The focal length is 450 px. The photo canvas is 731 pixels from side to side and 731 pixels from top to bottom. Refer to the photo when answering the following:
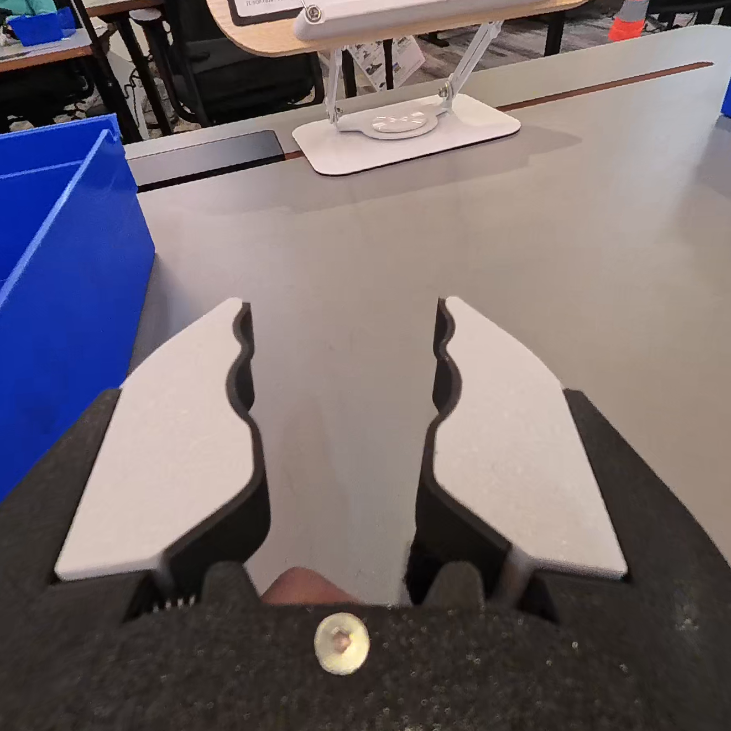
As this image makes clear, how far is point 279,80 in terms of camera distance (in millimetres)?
1524

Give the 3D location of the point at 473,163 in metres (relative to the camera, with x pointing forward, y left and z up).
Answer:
(0.412, -0.101, 0.192)

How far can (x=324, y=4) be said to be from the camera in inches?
12.15

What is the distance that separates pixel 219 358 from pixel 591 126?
496 mm

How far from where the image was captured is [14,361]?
0.15m

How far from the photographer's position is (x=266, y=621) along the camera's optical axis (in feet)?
0.17

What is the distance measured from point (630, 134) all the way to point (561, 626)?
19.73 inches

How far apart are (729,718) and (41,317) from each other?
208 mm

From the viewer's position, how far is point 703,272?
0.903 ft

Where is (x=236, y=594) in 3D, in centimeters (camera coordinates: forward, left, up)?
(5.8, 1.7, -2.9)

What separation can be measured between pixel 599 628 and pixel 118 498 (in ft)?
0.22

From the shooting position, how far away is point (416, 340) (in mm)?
258

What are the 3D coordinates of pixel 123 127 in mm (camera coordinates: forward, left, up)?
(2085, 1214, 1191)

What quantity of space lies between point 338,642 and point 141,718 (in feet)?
0.07

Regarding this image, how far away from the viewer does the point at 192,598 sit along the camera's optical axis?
0.07m

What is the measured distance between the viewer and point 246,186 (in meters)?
0.43

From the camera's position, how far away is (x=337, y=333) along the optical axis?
10.59 inches
